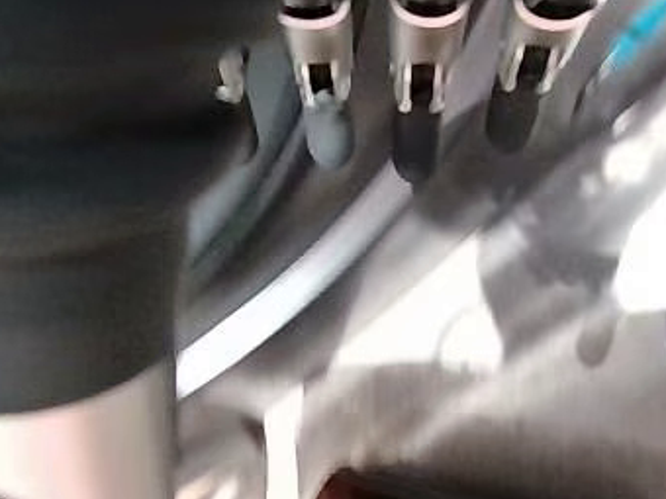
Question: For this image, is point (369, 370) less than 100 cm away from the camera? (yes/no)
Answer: yes

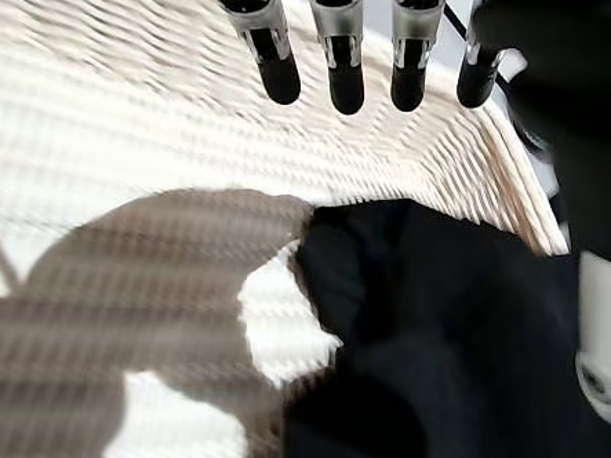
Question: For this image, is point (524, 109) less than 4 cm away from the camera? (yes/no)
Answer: no

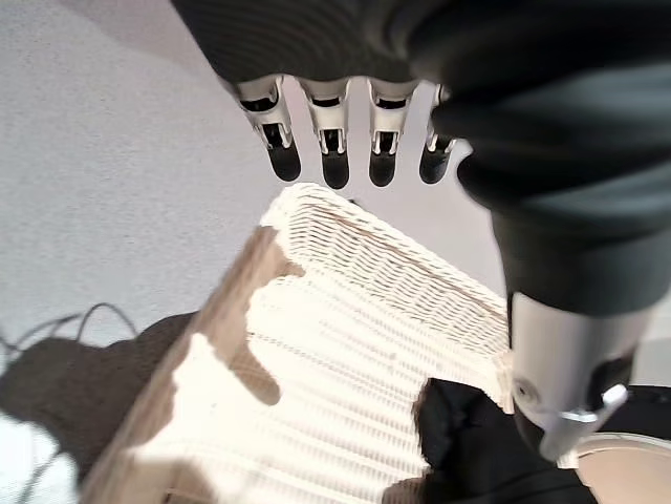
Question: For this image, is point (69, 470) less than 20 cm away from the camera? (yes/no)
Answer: no

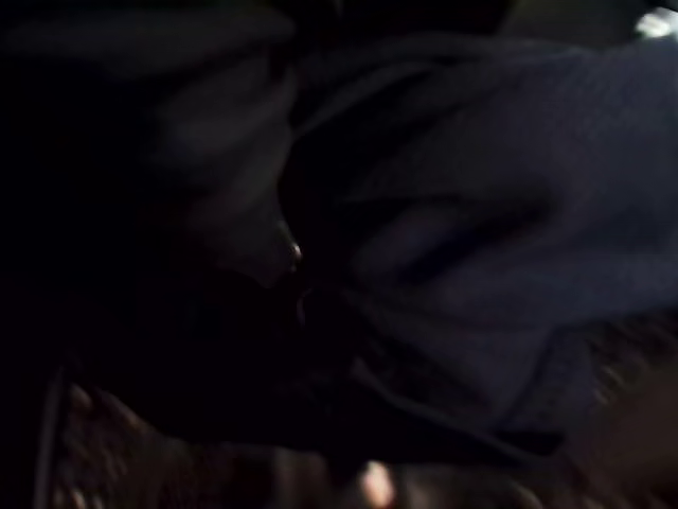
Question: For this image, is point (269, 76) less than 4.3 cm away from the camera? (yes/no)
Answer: no

